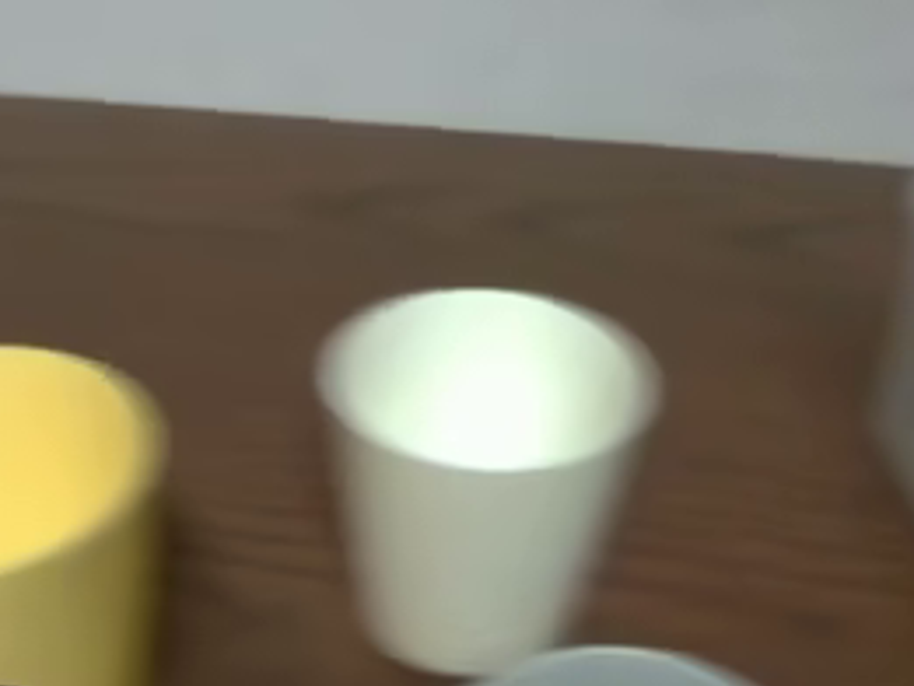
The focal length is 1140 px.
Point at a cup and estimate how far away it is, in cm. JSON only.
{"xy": [488, 386], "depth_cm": 31.6}
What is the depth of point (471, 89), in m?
0.586
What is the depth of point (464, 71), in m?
0.580
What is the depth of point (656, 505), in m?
0.374
